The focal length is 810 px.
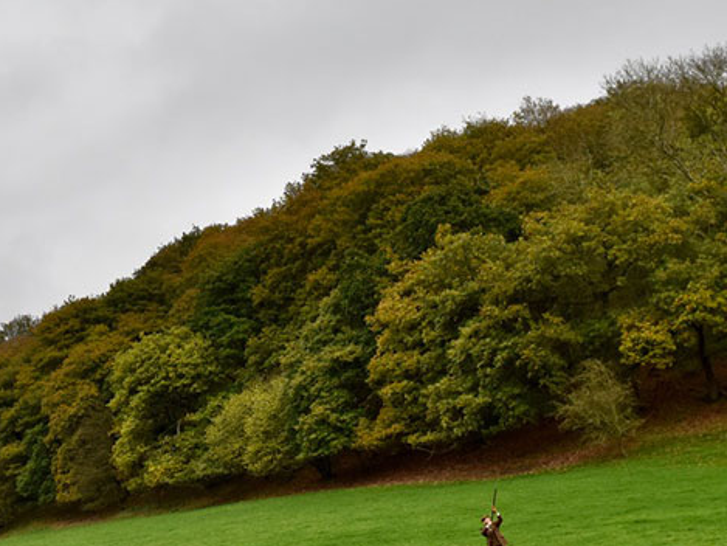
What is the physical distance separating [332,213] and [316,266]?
4765mm

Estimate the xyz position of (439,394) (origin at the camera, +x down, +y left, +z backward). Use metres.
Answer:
(6.88, -4.26, -45.72)

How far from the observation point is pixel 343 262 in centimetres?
6118

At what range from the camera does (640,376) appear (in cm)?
5096

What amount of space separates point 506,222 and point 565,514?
28.6 metres

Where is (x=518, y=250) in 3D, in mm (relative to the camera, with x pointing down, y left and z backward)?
(-1317, -9136, -47982)

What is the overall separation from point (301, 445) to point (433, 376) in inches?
405

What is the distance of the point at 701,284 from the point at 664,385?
35.1 feet

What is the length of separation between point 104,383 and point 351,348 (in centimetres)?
3139

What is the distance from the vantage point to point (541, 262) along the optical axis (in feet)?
148

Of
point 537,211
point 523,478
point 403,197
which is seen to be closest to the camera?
point 523,478

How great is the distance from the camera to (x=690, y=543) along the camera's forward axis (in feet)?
70.6

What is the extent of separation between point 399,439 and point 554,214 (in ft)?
57.7

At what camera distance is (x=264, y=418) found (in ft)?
179

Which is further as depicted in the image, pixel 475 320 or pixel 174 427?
pixel 174 427

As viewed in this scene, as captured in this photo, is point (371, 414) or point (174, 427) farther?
point (174, 427)

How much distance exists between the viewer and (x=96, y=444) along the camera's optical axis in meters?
68.6

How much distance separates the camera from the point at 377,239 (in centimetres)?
6305

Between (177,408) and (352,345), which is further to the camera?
(177,408)

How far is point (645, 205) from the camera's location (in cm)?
4421

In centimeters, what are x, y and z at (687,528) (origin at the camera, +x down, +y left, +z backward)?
(742, -941, -2364)

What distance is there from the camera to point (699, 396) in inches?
1814

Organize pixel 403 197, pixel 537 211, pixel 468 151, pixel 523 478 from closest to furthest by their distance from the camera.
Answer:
pixel 523 478 < pixel 537 211 < pixel 403 197 < pixel 468 151
